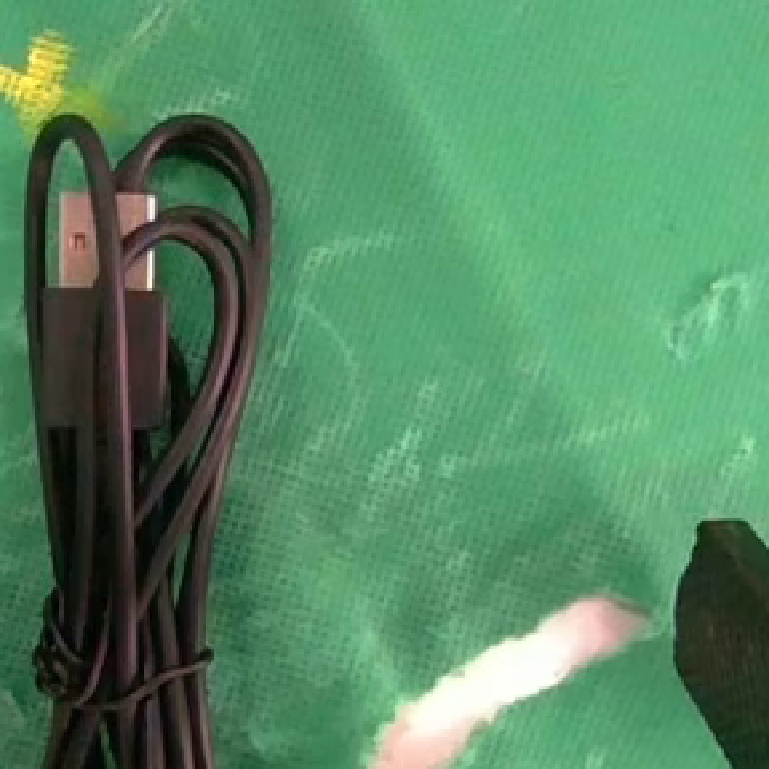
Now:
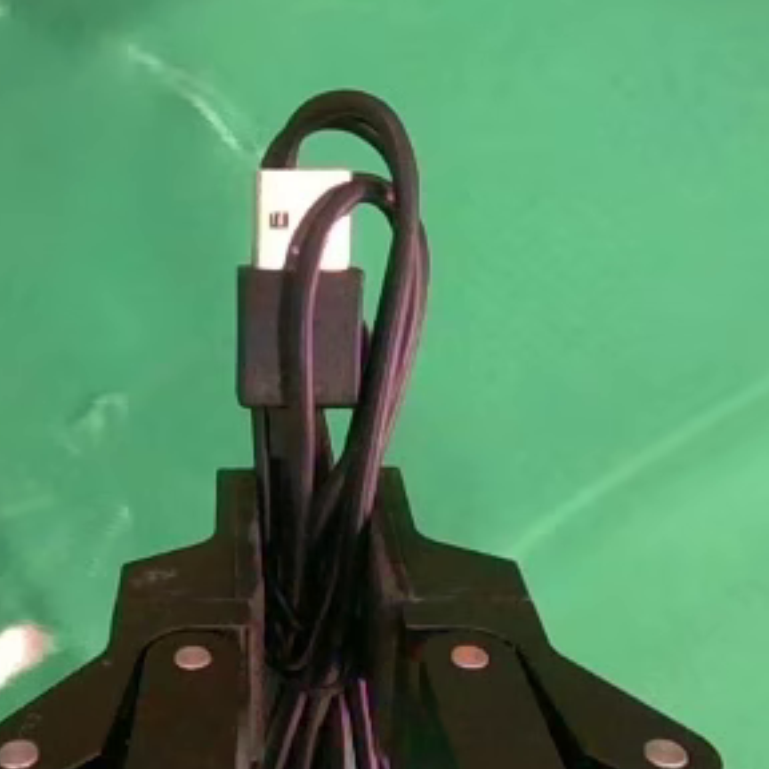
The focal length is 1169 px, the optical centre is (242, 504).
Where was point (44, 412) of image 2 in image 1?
[639, 297]
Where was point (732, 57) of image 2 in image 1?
out of view
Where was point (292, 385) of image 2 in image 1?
moved
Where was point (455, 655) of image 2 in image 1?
on the gripper
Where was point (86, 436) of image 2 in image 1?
[697, 334]
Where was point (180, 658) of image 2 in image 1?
on the gripper
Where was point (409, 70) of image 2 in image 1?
out of view
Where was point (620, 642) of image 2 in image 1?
out of view
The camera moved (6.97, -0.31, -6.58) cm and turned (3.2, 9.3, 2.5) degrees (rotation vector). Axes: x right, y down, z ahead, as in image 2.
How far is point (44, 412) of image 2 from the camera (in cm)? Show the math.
Same point in image 1: (639, 297)
Lens distortion: small
Corrected for the turn = (639, 297) rotated by (-3.2, -9.3, -2.5) degrees = (427, 358)
Disparity in x = 427 − 44 = 383 px
Pixels from centre = 427 − 242 = 185 px
Depth = (focal length × move right − pixels from centre × move ahead) / disparity = (1169 × 6.97 − 185 × (-6.58)) / 383 = (8147.93 − (-1217.3)) / 383 = 9365.23 / 383 = 24.5 cm
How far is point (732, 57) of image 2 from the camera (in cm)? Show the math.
Same point in image 1: out of view, so can't triangulate
Depth ≈ 27.7 cm
